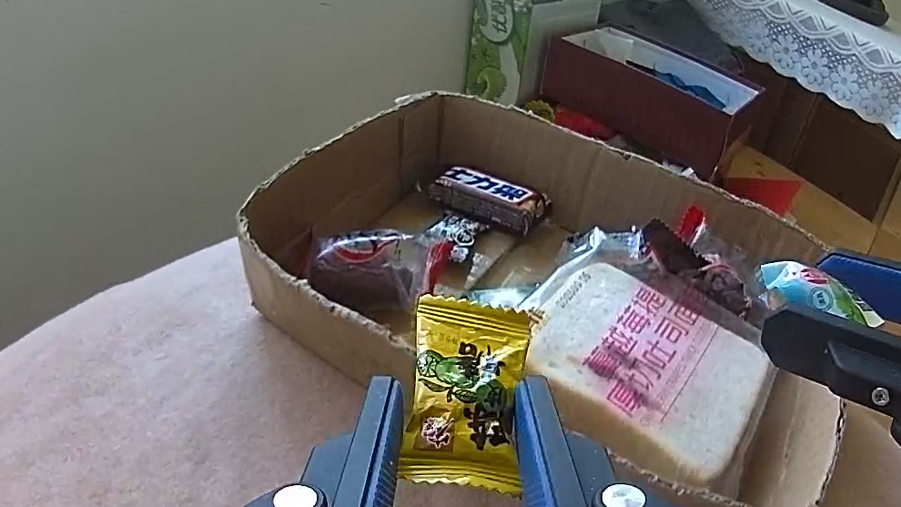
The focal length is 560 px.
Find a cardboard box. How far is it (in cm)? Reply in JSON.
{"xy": [593, 73], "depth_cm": 78.6}
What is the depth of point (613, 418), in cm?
19.5
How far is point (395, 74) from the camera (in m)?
0.820
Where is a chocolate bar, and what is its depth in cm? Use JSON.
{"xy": [471, 192], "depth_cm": 31.5}
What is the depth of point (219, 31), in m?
0.590
